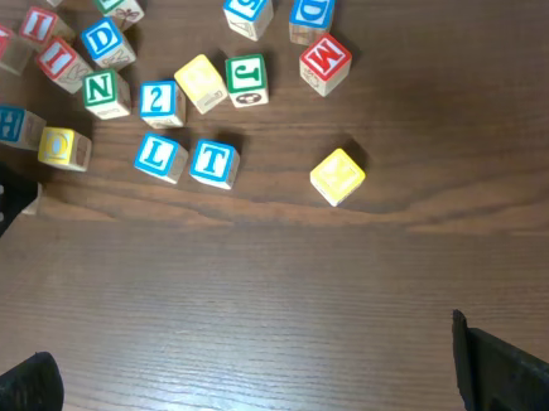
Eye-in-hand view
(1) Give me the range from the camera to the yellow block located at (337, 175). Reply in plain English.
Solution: Measured from the camera, the yellow block located at (337, 175) is 0.304m away.
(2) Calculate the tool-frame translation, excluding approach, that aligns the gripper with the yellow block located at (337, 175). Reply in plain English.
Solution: To center the yellow block located at (337, 175) on the tool axis, the gripper moves 0.067m to the right and 0.022m down.
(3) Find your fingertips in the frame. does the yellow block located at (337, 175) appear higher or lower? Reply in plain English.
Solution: In the frame, the yellow block located at (337, 175) appears higher than the fingertips.
